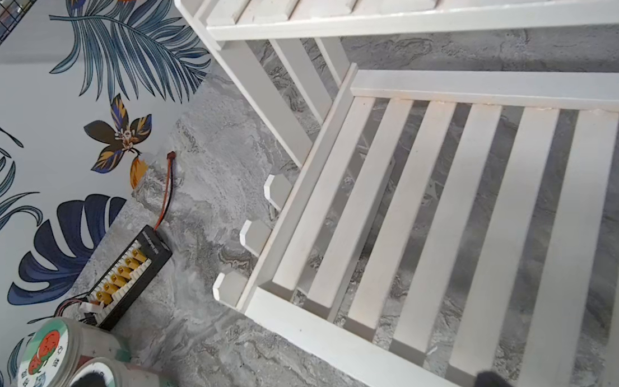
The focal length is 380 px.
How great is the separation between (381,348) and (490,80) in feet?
0.616

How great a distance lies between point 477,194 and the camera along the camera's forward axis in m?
0.253

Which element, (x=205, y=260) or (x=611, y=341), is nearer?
(x=611, y=341)

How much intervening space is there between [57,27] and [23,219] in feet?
0.893

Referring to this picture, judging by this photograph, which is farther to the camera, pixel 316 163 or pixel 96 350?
pixel 96 350

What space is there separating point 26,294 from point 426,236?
2.038ft

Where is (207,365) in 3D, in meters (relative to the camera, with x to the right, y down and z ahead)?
(-0.114, 0.176, 0.415)

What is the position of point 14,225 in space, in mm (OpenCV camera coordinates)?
(-440, 44, 544)

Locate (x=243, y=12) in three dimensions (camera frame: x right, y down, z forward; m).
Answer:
(-0.033, -0.084, 0.183)

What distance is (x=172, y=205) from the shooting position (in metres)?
0.560

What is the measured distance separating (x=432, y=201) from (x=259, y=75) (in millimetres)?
139

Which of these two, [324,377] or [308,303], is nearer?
[308,303]

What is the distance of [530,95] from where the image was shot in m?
0.251

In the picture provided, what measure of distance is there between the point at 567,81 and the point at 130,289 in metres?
0.512

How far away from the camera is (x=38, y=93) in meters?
0.536

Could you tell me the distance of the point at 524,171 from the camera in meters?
0.236

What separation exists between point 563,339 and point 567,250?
0.044 meters

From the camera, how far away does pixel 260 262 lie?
0.880 ft

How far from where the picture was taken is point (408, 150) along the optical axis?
28.9cm

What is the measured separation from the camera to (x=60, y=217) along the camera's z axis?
1.943 ft

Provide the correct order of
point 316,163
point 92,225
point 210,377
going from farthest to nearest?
point 92,225, point 210,377, point 316,163

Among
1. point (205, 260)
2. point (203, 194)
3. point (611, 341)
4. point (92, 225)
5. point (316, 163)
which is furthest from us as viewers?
point (92, 225)

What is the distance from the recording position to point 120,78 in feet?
2.031
